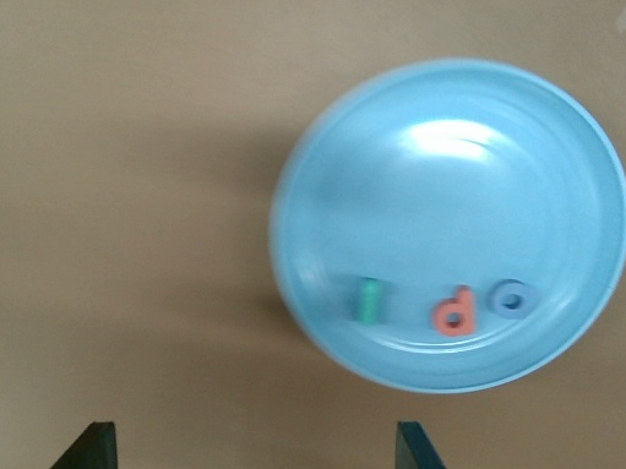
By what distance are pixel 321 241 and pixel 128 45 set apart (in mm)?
170

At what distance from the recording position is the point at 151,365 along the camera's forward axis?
1.130 feet

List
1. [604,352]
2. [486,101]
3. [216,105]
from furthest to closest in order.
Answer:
[604,352], [216,105], [486,101]

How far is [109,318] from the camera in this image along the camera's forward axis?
33.7 cm

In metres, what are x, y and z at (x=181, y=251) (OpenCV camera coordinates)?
(-0.090, 0.012, 0.320)

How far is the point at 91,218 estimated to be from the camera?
319 mm

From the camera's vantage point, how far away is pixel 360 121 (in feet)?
0.909

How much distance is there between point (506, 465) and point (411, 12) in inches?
12.29

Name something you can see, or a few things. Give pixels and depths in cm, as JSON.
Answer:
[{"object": "blue plate", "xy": [554, 137], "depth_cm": 27.5}]

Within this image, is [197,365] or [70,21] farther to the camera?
[197,365]

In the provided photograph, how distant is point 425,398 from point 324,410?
7.3 centimetres

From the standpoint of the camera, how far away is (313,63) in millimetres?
284

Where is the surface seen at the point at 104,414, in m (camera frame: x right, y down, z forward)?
(-0.164, 0.142, 0.359)

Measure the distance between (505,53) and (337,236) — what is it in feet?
0.465

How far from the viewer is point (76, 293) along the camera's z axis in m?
0.334

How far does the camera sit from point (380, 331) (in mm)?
312

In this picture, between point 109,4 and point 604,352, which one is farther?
point 604,352

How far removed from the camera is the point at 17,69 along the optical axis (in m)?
0.297
